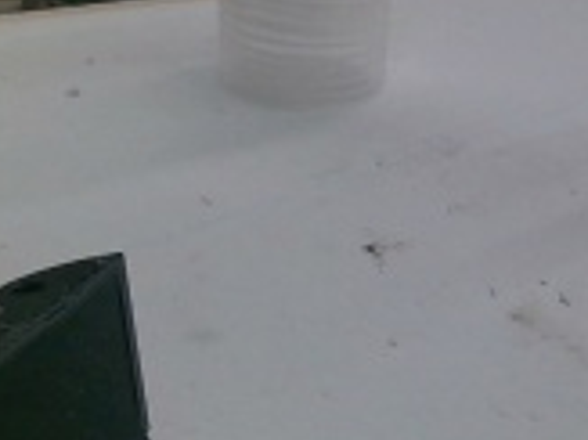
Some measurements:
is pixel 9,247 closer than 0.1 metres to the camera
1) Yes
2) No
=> 2
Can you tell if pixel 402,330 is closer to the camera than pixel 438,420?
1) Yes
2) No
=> 2
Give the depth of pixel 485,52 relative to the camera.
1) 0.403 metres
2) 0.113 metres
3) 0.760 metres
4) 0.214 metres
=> 1
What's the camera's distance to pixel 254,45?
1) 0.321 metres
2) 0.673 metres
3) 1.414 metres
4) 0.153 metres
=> 1
